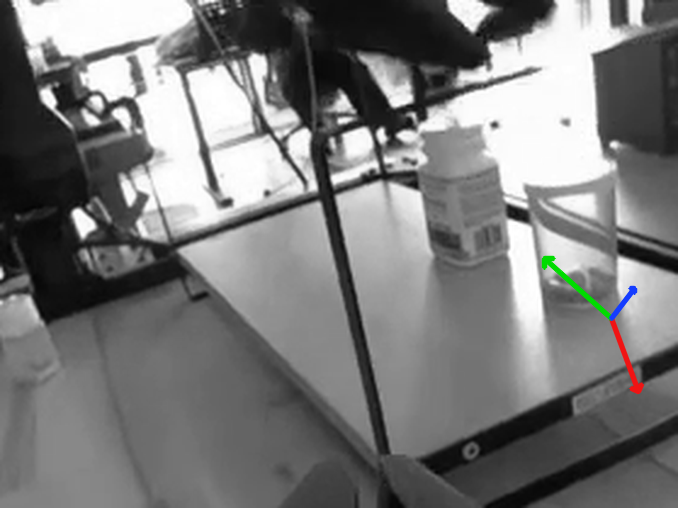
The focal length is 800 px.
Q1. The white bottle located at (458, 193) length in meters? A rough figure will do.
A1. 0.08

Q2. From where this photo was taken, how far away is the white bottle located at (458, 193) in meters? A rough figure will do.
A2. 0.44

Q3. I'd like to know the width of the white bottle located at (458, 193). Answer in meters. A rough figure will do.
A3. 0.04

